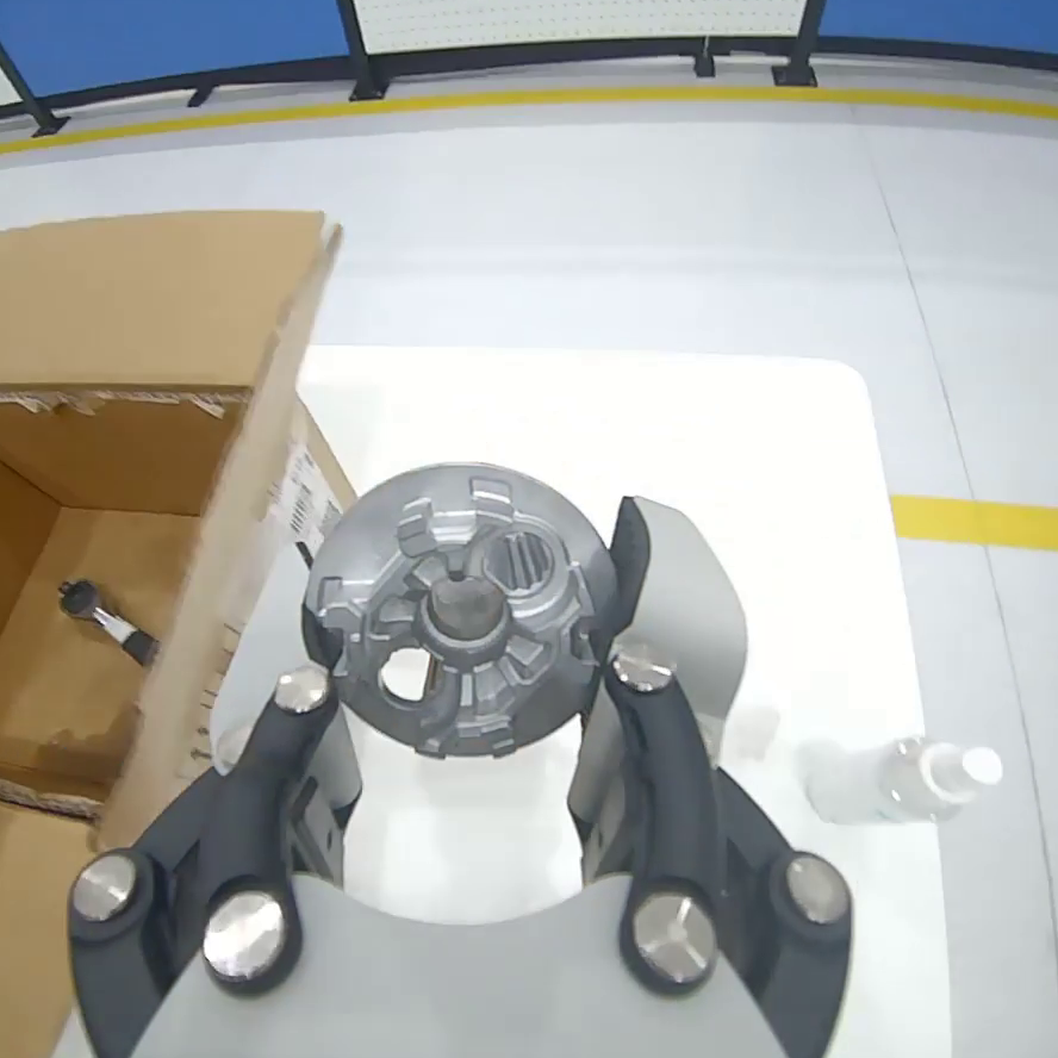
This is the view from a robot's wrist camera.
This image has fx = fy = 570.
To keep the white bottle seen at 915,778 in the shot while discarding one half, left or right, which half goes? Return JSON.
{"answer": "left"}

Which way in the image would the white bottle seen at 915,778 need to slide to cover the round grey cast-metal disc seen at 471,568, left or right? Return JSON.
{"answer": "left"}

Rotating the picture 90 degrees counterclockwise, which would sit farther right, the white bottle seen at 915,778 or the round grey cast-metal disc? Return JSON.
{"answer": "the white bottle"}

